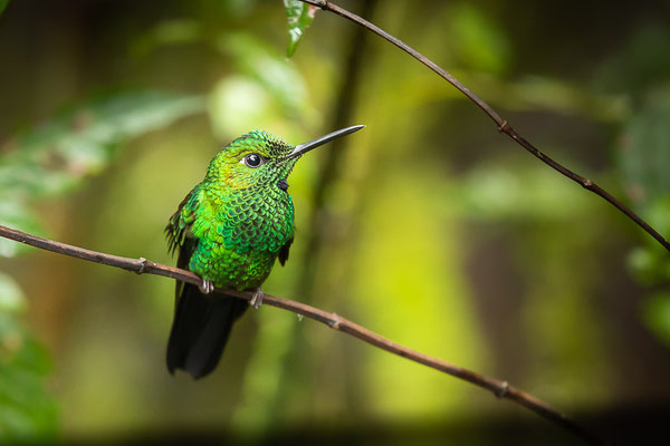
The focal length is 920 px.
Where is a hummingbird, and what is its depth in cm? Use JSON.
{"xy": [230, 241], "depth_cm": 25.7}
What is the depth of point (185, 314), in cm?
26.0
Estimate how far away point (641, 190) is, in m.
0.329
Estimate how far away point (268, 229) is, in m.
0.252
